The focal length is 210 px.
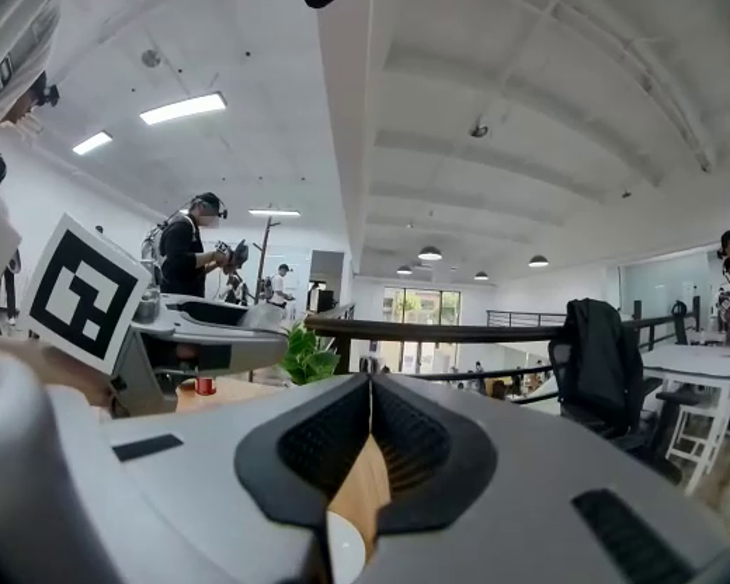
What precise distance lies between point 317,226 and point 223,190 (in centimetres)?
276.3

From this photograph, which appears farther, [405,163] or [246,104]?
[405,163]

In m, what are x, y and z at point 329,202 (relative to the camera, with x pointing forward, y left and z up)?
(5.251, 0.956, 2.339)

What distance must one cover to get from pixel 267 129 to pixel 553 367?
14.265 ft

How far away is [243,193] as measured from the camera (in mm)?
4880

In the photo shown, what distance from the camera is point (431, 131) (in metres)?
2.569

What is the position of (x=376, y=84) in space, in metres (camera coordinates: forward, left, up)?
(1.872, -0.130, 2.473)

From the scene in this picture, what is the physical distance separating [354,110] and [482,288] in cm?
735.1

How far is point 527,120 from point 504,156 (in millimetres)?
872

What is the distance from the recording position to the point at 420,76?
1.622 m

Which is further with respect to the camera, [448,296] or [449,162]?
[448,296]

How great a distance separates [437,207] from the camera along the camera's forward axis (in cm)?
457.5

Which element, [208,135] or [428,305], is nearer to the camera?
[208,135]

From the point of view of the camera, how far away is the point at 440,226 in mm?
5626

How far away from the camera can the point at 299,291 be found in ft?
17.390

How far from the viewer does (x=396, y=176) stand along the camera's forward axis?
3799mm

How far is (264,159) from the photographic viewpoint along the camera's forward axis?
137.30 inches

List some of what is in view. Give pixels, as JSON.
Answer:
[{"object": "plate", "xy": [344, 553]}]
